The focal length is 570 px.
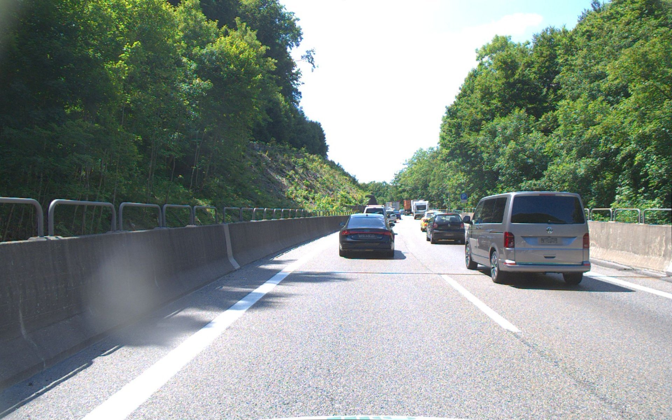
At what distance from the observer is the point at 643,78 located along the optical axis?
2616cm

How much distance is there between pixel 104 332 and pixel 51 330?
889 millimetres

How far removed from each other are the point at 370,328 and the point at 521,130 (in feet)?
162

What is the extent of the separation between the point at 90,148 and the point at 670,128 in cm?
2708

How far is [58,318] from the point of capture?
19.2ft

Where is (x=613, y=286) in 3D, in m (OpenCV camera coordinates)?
(5.75, 1.60, 11.98)

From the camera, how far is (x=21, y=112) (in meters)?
26.8

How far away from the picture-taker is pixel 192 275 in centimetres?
1067

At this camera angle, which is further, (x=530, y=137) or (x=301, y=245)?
(x=530, y=137)

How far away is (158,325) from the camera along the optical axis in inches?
295

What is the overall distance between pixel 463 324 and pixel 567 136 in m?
30.7

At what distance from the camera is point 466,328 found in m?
7.50

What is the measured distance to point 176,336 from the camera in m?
6.81

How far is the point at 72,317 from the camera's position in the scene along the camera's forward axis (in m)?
6.18

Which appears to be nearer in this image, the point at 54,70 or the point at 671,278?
the point at 671,278

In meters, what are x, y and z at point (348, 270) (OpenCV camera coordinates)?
(0.17, 1.57, 14.61)

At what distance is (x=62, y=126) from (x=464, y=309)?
24087mm

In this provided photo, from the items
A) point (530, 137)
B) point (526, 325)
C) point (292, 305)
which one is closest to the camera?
point (526, 325)

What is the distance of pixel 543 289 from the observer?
37.3ft

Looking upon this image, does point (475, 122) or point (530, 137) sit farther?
point (475, 122)

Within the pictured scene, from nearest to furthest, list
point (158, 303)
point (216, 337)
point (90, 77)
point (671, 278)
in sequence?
1. point (216, 337)
2. point (158, 303)
3. point (671, 278)
4. point (90, 77)

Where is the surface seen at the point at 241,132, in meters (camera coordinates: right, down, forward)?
(-10.33, -7.33, 58.48)

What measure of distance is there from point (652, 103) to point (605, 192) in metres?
9.92
